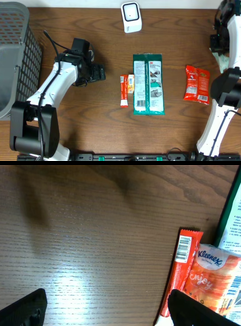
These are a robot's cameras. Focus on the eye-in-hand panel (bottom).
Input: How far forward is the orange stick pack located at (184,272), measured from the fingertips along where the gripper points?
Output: Roughly 83 millimetres ahead of the tips.
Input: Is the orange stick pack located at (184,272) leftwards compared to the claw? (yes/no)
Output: no
